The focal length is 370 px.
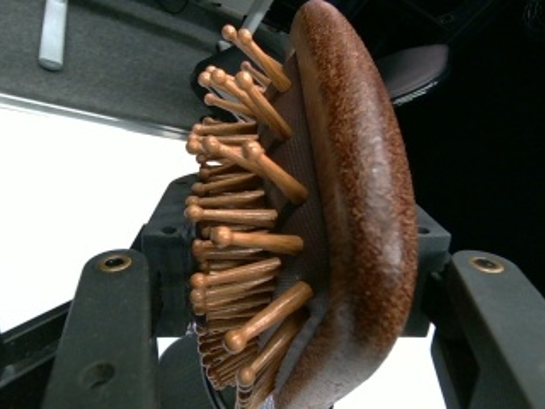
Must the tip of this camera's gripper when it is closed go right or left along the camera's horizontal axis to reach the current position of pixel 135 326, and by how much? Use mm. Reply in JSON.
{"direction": "left", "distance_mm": 27}

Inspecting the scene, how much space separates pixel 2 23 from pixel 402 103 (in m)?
1.332

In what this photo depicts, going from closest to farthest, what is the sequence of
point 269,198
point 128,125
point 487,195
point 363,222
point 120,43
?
point 363,222 < point 269,198 < point 487,195 < point 128,125 < point 120,43

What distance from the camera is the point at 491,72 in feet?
3.783

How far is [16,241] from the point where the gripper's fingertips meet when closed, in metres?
0.240

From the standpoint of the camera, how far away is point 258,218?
82mm

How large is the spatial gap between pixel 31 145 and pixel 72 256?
12.5 centimetres

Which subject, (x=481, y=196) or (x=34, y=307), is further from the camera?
(x=481, y=196)

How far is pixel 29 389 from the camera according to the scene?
0.203 ft

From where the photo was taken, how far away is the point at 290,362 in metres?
0.077

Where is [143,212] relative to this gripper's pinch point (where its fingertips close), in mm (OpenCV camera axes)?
(-122, 5, 220)

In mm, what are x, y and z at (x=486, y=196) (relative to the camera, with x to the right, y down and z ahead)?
(649, -23, 1151)

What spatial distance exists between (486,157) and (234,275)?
50.09 inches

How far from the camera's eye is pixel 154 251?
0.081 metres

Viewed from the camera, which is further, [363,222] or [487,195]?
[487,195]

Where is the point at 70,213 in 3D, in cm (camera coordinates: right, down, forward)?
(-16.3, 0.8, 29.0)

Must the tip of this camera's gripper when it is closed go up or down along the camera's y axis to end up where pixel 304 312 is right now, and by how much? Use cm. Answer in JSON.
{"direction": "down", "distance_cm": 2.0}

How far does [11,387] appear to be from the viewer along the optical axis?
0.196 feet

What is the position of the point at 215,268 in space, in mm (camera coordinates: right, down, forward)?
(-13, 14, 82)

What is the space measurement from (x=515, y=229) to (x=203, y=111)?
118.9 cm

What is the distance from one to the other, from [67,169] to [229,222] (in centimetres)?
31.0

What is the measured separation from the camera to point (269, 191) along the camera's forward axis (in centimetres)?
8.7

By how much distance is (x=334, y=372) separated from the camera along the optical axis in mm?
68

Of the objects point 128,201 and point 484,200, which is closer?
point 128,201

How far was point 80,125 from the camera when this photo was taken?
36.8 cm

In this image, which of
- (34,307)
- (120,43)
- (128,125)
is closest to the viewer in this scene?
(34,307)

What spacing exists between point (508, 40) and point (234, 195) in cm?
134.3
